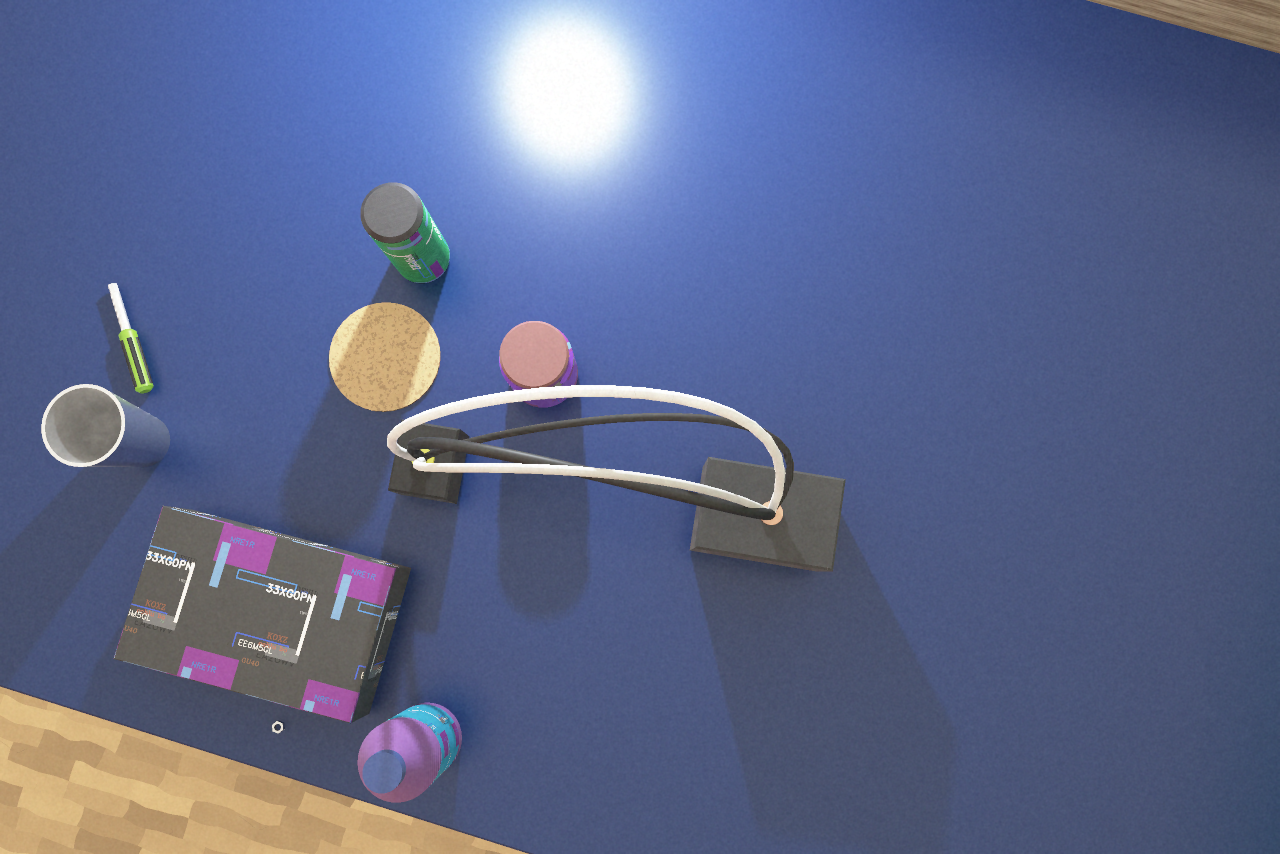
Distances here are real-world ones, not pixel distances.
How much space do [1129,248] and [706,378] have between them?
426 millimetres

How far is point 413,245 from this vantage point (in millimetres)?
914

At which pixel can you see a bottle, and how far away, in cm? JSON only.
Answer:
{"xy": [409, 752], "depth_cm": 82.8}

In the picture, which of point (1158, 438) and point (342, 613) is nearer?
point (342, 613)

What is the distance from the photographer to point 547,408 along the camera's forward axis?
39.59 inches

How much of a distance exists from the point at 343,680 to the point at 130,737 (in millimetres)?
918

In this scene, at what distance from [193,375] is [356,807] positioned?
86.1 cm

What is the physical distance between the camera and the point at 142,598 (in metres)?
0.919

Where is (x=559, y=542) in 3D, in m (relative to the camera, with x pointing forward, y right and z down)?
(0.989, -0.075, 0.107)

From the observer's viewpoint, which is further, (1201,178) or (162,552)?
(1201,178)

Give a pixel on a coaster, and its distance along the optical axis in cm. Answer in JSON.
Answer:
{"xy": [384, 357], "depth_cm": 100.9}

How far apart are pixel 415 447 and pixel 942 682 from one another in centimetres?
51.7

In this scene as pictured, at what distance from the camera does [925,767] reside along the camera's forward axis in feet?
3.152

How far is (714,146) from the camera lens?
3.412ft

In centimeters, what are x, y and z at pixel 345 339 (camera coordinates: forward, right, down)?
(101.1, -27.9, -8.3)

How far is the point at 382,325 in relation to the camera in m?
1.013

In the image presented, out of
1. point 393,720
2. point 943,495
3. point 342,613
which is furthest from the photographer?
point 943,495

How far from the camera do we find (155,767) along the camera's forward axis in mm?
1615

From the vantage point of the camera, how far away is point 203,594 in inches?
36.19
